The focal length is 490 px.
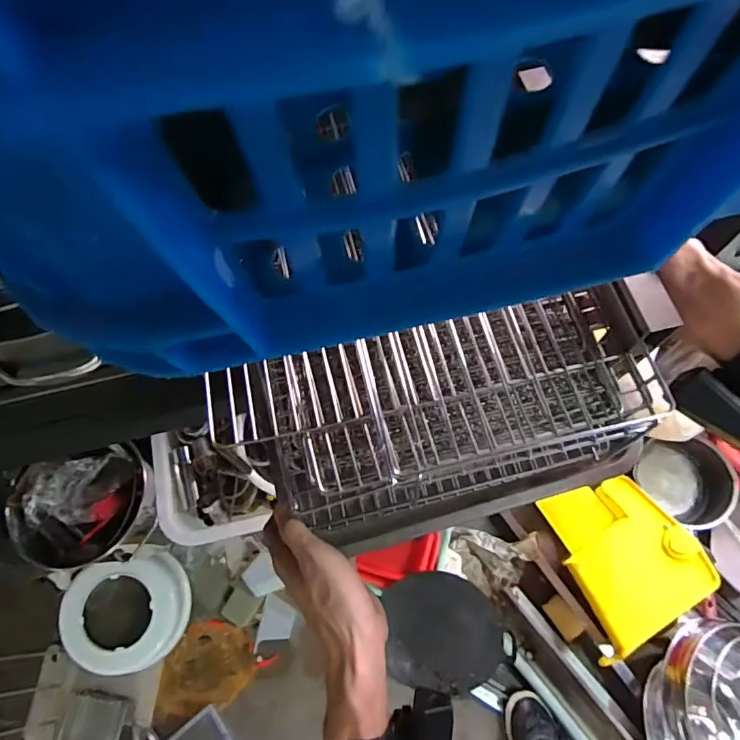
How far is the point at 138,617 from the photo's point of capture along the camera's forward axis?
3.693 ft

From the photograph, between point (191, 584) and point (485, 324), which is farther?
point (191, 584)

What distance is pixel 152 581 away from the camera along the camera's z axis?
114.9cm

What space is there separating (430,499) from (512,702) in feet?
3.08

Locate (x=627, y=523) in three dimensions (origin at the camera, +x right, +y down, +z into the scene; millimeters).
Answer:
(538, 321, 1026)

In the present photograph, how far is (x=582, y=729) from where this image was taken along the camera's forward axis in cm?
105.8

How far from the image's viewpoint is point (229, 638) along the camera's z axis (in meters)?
1.19

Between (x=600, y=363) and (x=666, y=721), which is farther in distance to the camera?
(x=666, y=721)

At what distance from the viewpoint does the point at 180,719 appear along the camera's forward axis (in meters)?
1.14

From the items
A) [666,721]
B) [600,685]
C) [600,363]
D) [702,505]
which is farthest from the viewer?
[702,505]

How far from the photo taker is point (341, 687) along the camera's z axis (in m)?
0.34

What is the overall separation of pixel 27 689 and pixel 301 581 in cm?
123.5

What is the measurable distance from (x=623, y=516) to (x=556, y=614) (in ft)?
1.01

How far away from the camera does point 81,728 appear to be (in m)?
1.11

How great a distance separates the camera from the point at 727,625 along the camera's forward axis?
107.1cm

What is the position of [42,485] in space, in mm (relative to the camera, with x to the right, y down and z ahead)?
(-603, 212, 903)

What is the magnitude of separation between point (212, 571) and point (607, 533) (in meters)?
0.93

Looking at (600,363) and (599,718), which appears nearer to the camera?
(600,363)

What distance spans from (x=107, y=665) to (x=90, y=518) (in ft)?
1.43

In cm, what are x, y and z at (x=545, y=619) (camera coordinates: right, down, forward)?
(41.3, 58.7, 115.5)

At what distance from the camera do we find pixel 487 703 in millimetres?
1102

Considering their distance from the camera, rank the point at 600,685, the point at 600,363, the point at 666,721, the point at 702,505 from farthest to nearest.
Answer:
the point at 702,505, the point at 600,685, the point at 666,721, the point at 600,363

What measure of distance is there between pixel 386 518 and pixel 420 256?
366 mm
